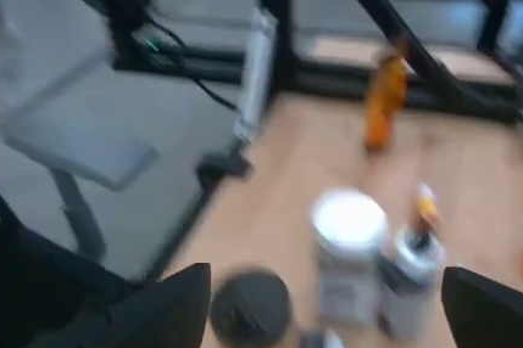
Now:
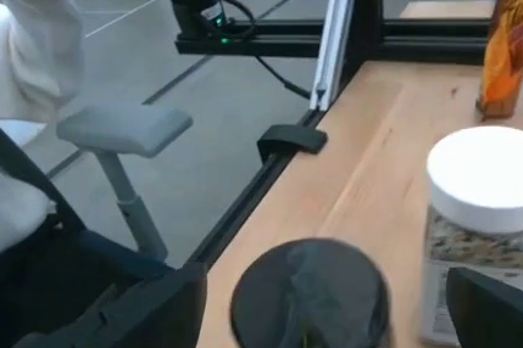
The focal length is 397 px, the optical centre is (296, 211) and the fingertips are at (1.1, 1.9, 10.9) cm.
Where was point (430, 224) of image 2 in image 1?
[318, 251]
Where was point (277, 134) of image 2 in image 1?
[210, 163]
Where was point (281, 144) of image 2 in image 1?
[214, 170]
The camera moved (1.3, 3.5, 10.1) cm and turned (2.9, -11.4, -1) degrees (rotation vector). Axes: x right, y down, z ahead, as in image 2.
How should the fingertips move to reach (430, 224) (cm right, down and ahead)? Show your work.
Match in image 1: (318, 251)
Lens distortion: small
Corrected for the turn = (318, 251) rotated by (-2.9, 11.4, 1) degrees = (399, 274)
Disparity in y = 274 − 224 = 50 px
Pixels from centre = 274 − 211 = 63 px
Depth = (focal length × move down − pixels from centre × move ahead) ÷ disparity = (397 × 3.5 − 63 × 10.1) ÷ 50 = (1389.5 − 636.3) ÷ 50 = 753.2 ÷ 50 = 15.1 cm
Right of the camera = (x − centre x) × depth ÷ focal length = (430 − 296) × 15.1 ÷ 397 = 5.1 cm
Down from the camera = (y − centre y) × depth ÷ focal length = (224 − 211) × 15.1 ÷ 397 = 0.5 cm
From the fingertips = (right, down, depth) − fingertips = (5.1, 0.5, 15.1) − (1.1, 1.9, 10.9) = (4.0, -1.4, 4.2) cm
Between the fingers? no
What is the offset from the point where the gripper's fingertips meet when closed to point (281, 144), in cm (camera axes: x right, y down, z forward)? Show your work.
Match in image 1: (214, 170)
Lens distortion: small
Corrected for the turn = (214, 170) rotated by (-2.9, 11.4, 1) degrees = (295, 190)
Disparity in y = 190 − 144 = 46 px
Pixels from centre = 190 − 211 = -21 px
Depth = (focal length × move down − pixels from centre × move ahead) ÷ disparity = (397 × 3.5 − (-21) × 10.1) ÷ 46 = (1389.5 − (-212.1)) ÷ 46 = 1601.6 ÷ 46 = 34.8 cm
Right of the camera = (x − centre x) × depth ÷ focal length = (281 − 296) × 34.8 ÷ 397 = -1.3 cm
Down from the camera = (y − centre y) × depth ÷ focal length = (144 − 211) × 34.8 ÷ 397 = -5.9 cm
From the fingertips = (right, down, depth) − fingertips = (-1.3, -5.9, 34.8) − (1.1, 1.9, 10.9) = (-2.4, -7.8, 23.9) cm
Between the fingers? no
